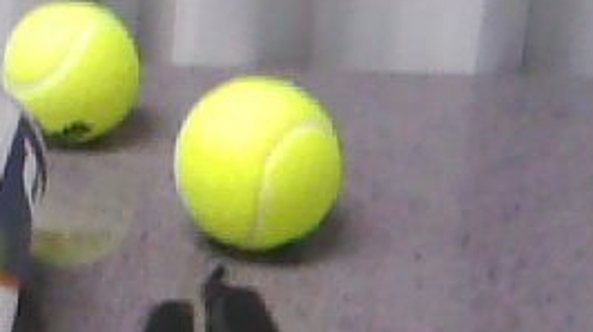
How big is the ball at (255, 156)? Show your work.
Physical size ≈ 6.7 cm
Endpoints: (236, 78), (278, 245)
Size in the image = √((278 - 236)² + (245 - 78)²) = 172 px
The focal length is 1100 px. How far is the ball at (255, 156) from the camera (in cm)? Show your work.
Depth = focal length × physical size / size in the image = 1100 × 6.7 / 172 = 42.8 cm
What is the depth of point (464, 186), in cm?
51.8
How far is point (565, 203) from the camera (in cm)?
50.3
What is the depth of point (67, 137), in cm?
53.5
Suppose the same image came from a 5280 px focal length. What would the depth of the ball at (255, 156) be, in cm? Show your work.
Depth = focal length × physical size / size in the image = 5280 × 6.7 / 172 = 205.7 cm
